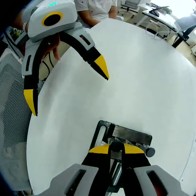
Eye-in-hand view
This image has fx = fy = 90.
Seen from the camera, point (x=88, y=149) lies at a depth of 0.166 m.
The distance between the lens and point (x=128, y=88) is 0.208 m.
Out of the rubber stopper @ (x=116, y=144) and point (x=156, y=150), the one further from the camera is point (x=156, y=150).
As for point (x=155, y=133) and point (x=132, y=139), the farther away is point (x=155, y=133).
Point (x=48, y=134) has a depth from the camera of 0.173 m.
